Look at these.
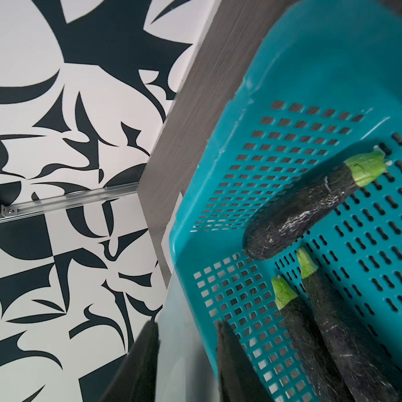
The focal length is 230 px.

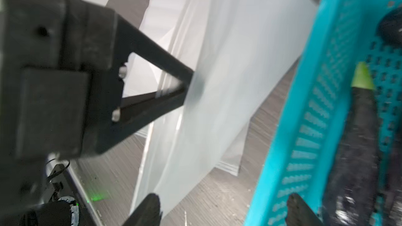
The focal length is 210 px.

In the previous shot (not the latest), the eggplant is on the right.
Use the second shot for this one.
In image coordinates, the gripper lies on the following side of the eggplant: left.
